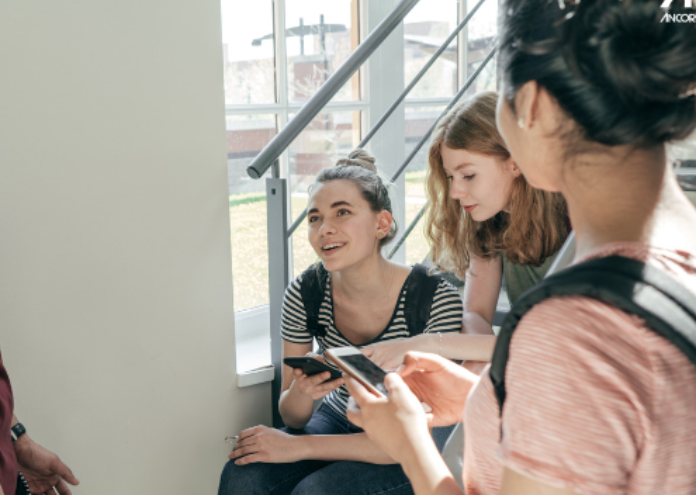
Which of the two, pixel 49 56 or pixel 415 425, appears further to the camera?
pixel 49 56

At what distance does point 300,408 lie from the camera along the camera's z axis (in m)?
1.76

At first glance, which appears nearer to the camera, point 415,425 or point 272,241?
point 415,425

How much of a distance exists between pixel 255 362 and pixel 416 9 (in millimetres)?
1488

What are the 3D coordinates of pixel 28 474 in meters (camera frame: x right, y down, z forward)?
(-0.61, 0.44, 1.28)

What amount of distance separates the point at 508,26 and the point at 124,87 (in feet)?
3.72

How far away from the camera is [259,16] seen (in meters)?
2.18

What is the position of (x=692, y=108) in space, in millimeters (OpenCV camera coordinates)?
(295, -119, 649)

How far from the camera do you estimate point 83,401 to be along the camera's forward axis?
156cm

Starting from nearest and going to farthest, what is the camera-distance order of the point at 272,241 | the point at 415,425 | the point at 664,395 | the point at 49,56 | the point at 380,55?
1. the point at 664,395
2. the point at 415,425
3. the point at 49,56
4. the point at 272,241
5. the point at 380,55

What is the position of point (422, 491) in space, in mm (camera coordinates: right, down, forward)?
(72, 241, 700)

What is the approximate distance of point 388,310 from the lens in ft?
5.95

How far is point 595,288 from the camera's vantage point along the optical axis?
555 millimetres

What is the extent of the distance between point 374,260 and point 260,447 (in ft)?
1.82

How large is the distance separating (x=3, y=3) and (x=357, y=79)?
138 cm

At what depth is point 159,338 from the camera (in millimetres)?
1701

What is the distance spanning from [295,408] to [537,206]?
2.55 ft

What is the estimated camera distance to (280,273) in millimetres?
1828

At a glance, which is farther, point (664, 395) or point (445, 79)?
point (445, 79)

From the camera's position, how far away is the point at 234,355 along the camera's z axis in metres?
1.88

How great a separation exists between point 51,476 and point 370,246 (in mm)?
930

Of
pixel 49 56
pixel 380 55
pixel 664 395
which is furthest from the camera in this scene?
pixel 380 55

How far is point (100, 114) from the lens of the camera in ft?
5.07
